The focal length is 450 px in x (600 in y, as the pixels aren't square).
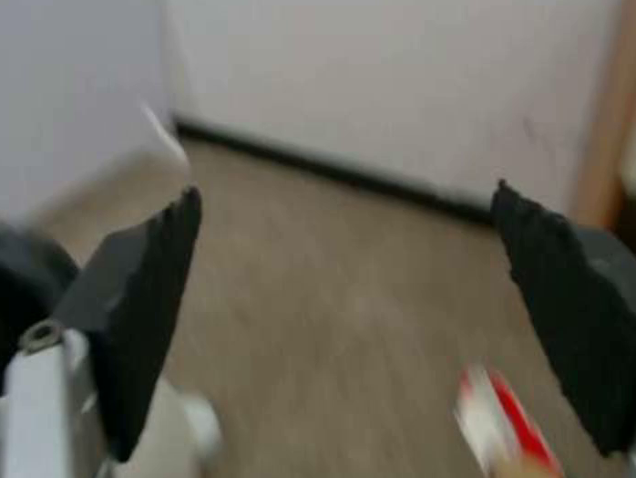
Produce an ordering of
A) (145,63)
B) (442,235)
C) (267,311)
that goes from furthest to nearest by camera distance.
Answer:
(145,63) → (442,235) → (267,311)

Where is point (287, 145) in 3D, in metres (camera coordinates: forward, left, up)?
(1.177, 0.082, 0.188)

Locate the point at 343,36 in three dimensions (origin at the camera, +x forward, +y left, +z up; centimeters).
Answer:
(98.7, -5.6, 34.4)

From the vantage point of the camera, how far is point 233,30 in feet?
3.660

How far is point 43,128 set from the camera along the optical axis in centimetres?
98.2

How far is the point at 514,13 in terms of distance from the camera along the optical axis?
2.686 ft

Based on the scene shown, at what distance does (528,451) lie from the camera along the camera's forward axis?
0.599 m

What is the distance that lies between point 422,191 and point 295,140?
0.343 metres

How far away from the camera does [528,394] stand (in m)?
0.713

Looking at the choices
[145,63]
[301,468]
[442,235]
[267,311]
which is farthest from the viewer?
[145,63]

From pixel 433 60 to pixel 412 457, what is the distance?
1.952 ft

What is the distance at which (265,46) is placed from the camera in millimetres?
1092

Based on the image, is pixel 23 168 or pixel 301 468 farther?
pixel 23 168

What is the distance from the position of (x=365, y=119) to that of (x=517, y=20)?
1.164 ft

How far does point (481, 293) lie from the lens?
0.874 m

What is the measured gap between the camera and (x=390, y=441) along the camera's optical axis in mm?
656

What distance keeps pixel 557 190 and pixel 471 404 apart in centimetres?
44.4

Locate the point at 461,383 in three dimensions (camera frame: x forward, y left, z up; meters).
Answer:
(0.729, -0.234, -0.176)

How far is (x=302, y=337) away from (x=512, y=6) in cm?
60.1

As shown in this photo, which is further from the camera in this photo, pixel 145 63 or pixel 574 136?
pixel 145 63

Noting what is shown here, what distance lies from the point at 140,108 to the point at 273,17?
0.431 meters

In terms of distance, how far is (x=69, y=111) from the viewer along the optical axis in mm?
1028

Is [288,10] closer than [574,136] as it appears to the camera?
No
